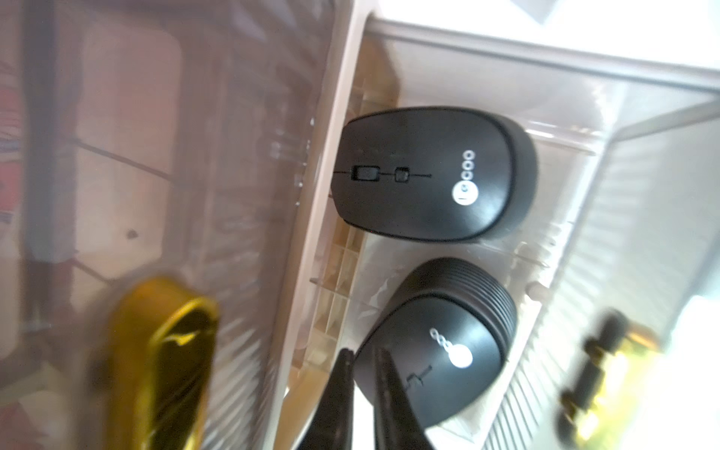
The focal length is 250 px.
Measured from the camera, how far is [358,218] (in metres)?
0.131

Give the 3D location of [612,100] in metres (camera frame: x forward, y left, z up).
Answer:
(0.097, -0.098, 0.044)

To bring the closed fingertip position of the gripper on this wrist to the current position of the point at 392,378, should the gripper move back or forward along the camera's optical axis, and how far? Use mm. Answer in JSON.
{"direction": "back", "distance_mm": 19}

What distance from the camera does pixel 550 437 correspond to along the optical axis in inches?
4.19

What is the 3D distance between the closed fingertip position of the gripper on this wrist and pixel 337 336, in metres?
0.089

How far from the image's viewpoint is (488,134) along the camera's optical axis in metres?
0.105

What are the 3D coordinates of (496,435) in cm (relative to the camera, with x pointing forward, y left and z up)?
(15.0, -8.1, -11.9)

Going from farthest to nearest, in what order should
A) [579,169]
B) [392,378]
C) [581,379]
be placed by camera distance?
[579,169]
[581,379]
[392,378]

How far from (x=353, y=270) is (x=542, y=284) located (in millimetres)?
110

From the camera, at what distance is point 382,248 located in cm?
16.2

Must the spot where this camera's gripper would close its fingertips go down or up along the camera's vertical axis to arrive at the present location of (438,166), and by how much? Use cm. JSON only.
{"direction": "up", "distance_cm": 7.3}

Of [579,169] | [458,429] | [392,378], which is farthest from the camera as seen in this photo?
[458,429]

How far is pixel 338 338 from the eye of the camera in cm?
17.8

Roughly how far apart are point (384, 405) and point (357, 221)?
0.262ft

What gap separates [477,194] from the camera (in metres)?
0.107

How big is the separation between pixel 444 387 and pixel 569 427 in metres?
0.050

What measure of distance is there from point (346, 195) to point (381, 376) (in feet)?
0.264

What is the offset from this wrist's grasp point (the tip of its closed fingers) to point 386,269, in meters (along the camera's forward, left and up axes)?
(0.069, -0.017, 0.021)

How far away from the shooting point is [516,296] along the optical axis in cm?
14.5

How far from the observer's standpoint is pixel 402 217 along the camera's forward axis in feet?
0.401

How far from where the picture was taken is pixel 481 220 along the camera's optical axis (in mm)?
107

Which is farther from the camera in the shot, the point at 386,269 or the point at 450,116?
the point at 386,269

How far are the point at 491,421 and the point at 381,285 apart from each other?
104 millimetres

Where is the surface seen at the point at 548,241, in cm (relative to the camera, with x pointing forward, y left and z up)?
(13.8, -10.3, -1.0)

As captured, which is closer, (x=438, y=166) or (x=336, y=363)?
(x=336, y=363)

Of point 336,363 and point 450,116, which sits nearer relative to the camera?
point 336,363
